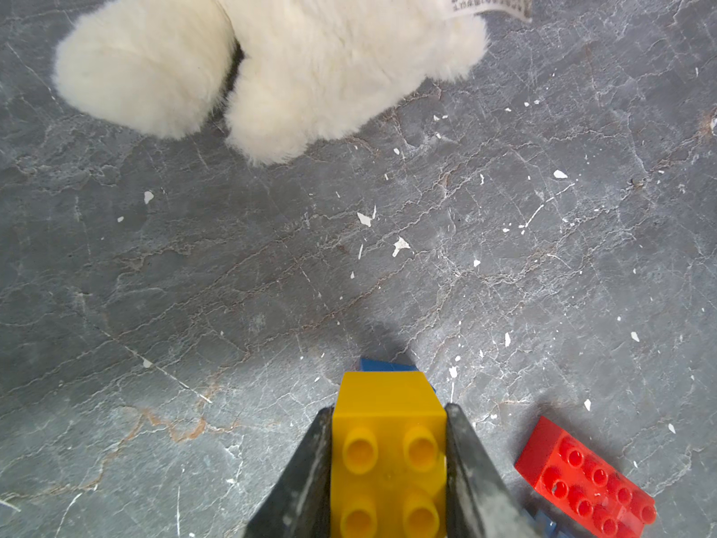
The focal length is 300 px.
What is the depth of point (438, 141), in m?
0.18
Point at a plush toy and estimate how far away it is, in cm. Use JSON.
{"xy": [338, 58], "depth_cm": 11.6}
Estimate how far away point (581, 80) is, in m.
0.20
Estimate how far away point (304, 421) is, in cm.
15.7
